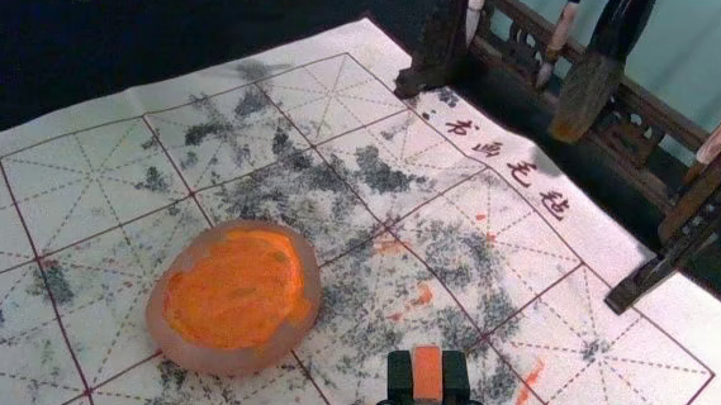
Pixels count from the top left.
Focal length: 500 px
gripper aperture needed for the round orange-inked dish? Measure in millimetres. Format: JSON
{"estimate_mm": 100}

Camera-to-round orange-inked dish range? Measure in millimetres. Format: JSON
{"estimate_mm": 282}

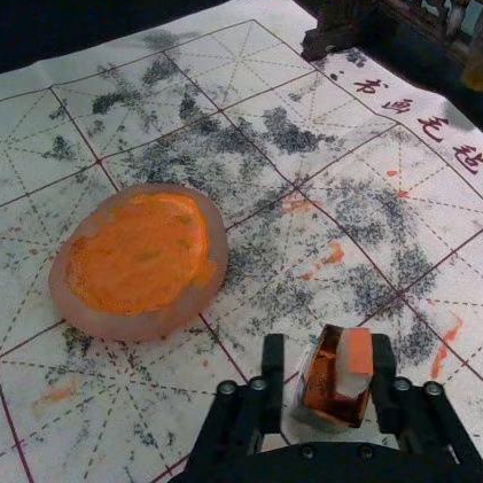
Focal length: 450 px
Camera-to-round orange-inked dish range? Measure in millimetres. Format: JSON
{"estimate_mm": 250}

